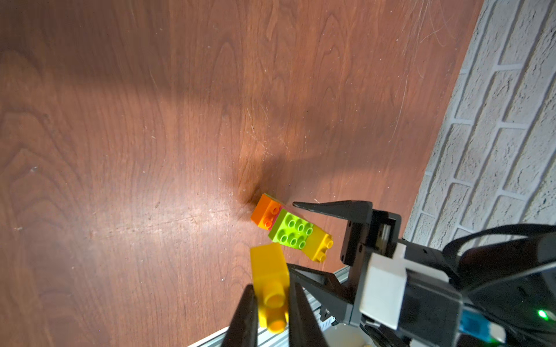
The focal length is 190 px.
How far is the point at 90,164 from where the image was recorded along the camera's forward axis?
158 mm

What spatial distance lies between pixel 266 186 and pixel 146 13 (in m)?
0.191

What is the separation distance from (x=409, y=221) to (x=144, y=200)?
0.747 metres

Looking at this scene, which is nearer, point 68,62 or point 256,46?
point 68,62

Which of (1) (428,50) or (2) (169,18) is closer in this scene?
(2) (169,18)

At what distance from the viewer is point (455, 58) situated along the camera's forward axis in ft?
1.497

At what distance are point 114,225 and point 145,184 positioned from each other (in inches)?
1.74

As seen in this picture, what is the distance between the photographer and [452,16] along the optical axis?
39.2cm

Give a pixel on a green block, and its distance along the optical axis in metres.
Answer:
(290, 229), 0.207 metres

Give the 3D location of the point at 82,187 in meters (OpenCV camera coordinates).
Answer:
(-0.157, 0.006, 0.159)

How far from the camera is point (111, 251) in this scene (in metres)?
0.184

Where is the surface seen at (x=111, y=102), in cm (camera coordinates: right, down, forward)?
(-12.9, -5.6, 15.4)

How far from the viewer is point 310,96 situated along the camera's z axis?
9.93 inches

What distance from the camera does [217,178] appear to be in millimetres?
218

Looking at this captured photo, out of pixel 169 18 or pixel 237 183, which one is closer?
pixel 169 18

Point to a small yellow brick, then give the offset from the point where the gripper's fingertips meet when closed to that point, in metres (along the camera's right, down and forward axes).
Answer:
(269, 283), offset (-0.002, -0.011, -0.016)

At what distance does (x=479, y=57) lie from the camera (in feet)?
1.615

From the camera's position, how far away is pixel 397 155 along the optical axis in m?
0.434

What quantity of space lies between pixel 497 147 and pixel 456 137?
3.26 inches
